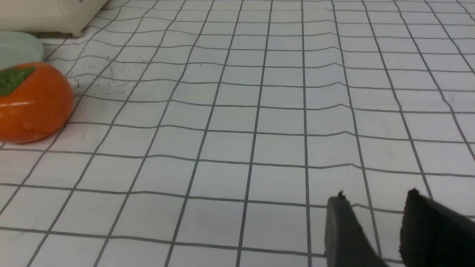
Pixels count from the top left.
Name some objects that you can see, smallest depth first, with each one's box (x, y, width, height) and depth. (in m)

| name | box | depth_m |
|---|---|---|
| orange persimmon | [0, 62, 73, 81] | 0.295 |
| pale green plate | [0, 31, 44, 39] | 0.450 |

